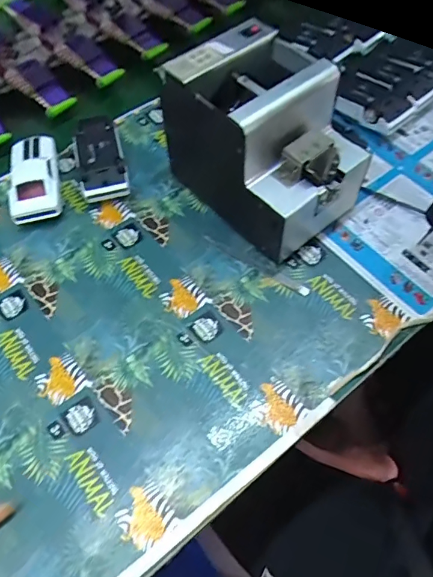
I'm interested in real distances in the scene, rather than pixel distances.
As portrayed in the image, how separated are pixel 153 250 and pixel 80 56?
369mm

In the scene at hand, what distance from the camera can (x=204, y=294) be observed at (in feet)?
1.518

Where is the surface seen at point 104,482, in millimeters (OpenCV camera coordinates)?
(-93, 162, 372)

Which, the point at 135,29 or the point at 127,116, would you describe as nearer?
the point at 127,116

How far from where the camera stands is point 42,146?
1.790 feet

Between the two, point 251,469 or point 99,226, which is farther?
point 99,226

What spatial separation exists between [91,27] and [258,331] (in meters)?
0.571

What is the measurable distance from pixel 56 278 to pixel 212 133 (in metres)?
0.223

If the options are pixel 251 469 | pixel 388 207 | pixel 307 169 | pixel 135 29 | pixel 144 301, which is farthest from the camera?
pixel 135 29

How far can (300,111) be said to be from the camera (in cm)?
41.9

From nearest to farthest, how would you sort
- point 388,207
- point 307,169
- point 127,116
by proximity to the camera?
point 307,169 → point 388,207 → point 127,116

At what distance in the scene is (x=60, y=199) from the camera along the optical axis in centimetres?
51.2

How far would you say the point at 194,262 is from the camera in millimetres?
482

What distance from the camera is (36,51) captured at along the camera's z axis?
66.5cm

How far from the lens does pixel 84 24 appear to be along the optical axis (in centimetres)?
70.0

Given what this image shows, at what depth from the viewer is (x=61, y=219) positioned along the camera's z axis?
51.6 centimetres

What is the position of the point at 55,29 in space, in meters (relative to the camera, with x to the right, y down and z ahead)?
(-0.251, -0.404, 0.694)

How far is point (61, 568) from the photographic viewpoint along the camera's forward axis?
34.2cm

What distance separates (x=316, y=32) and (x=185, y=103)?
34.2 cm

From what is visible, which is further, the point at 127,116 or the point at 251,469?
the point at 127,116

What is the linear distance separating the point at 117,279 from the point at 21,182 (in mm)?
162

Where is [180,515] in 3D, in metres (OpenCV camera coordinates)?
(-0.029, 0.182, 0.357)

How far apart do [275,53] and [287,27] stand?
367 millimetres
